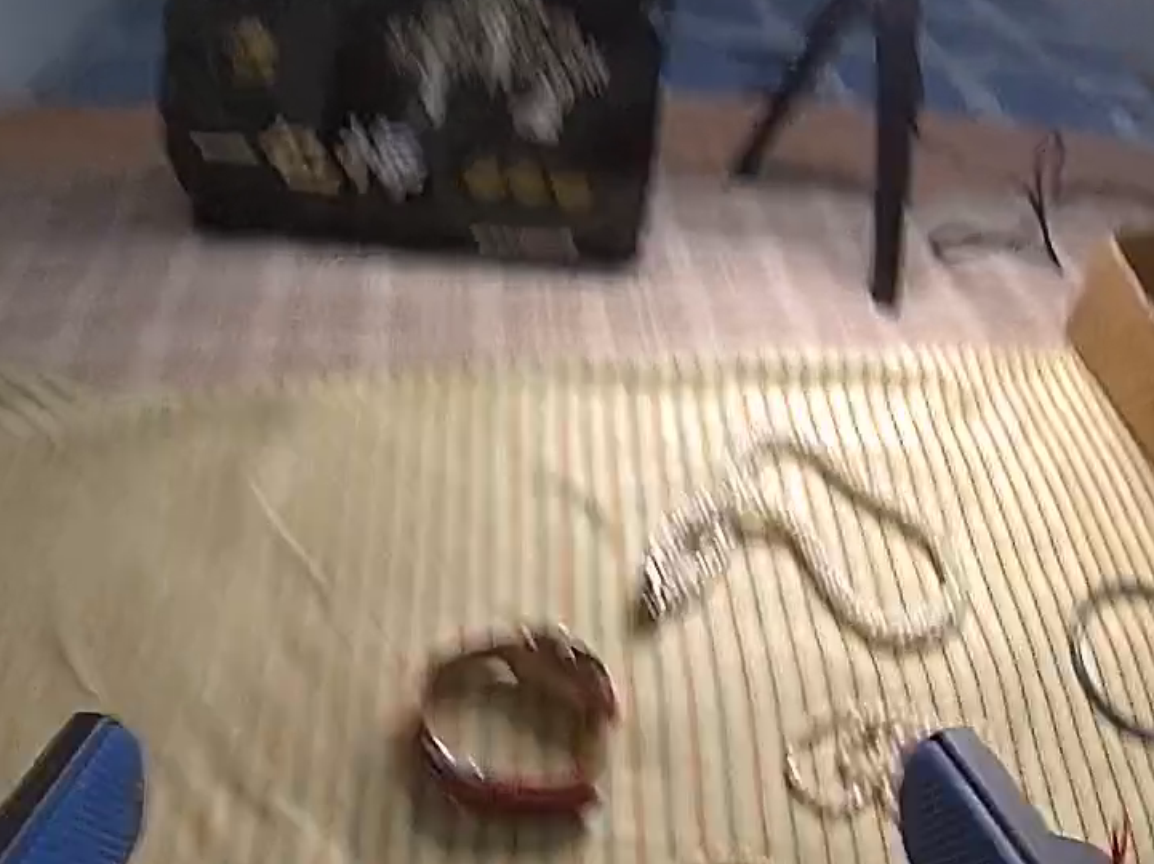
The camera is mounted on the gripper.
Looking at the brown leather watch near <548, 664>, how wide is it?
Approximately 6.0 cm.
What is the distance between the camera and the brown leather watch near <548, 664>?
Approximately 29.1 cm.
